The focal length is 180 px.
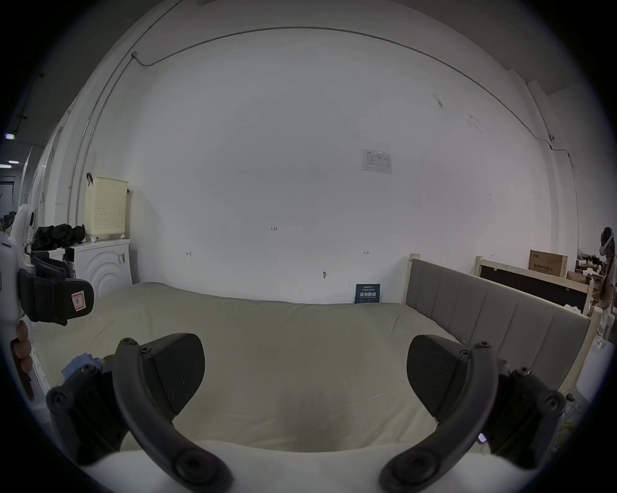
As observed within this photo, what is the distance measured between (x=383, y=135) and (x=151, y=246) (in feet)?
6.522

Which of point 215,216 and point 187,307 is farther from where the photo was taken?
point 215,216

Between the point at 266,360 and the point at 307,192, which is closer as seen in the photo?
the point at 266,360

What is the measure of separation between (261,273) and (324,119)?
1.154 m

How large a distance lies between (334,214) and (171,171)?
1272 millimetres

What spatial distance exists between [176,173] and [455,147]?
2330mm

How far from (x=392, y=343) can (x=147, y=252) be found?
1.775 m

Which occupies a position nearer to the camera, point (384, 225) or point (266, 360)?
point (266, 360)

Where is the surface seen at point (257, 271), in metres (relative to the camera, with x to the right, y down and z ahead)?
(-0.336, 0.161, 1.159)

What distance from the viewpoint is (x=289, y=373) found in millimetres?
499

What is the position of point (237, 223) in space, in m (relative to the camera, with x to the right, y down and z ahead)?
(-0.460, -0.152, 1.127)

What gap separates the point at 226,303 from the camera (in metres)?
1.008

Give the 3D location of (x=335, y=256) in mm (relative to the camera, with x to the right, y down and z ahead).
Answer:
(175, 65, 1172)

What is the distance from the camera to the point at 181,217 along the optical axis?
43.64 inches

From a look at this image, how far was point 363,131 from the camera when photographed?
109.7cm

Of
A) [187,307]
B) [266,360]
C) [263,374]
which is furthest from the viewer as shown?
[187,307]

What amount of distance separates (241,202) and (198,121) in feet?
2.673

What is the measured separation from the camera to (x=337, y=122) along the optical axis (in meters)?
1.084

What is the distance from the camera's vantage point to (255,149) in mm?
1082

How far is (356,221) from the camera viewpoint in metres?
1.155

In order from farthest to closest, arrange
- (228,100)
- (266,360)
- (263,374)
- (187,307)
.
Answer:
(228,100) → (187,307) → (266,360) → (263,374)

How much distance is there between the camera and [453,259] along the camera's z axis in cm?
120.6

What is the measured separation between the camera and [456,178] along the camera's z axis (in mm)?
1147
